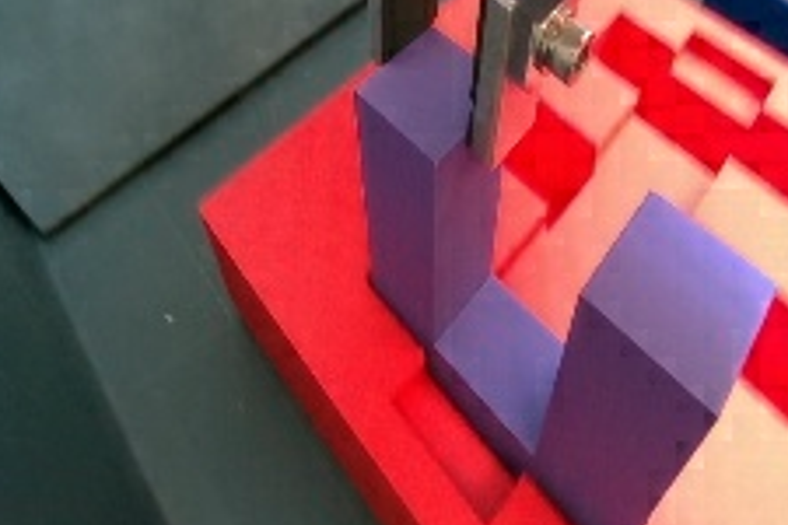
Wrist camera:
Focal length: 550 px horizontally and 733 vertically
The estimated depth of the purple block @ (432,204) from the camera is six inches.
